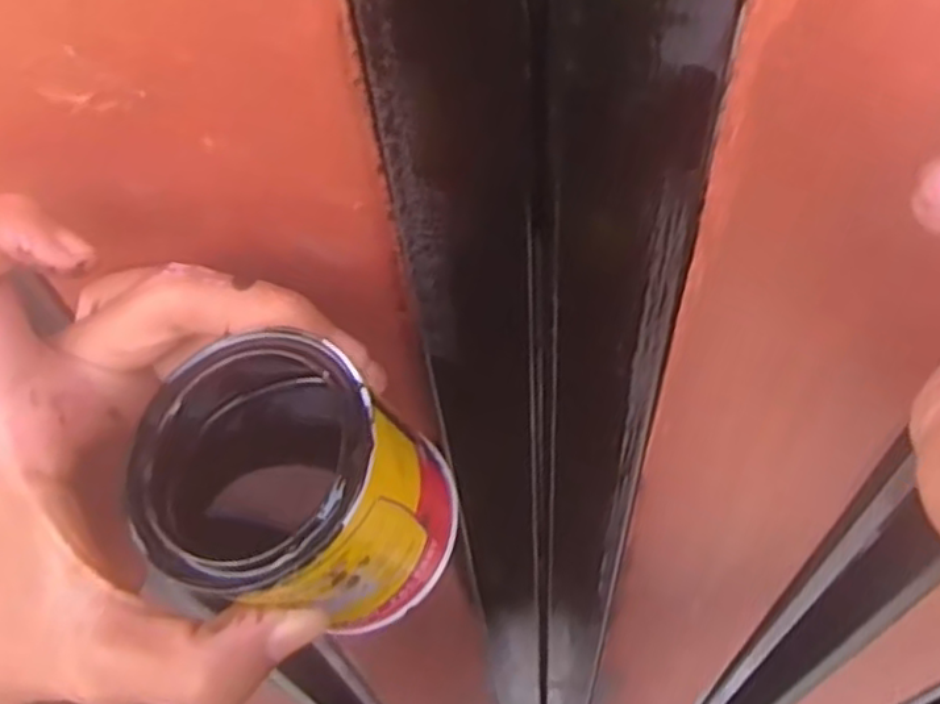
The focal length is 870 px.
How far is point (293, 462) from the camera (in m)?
0.17
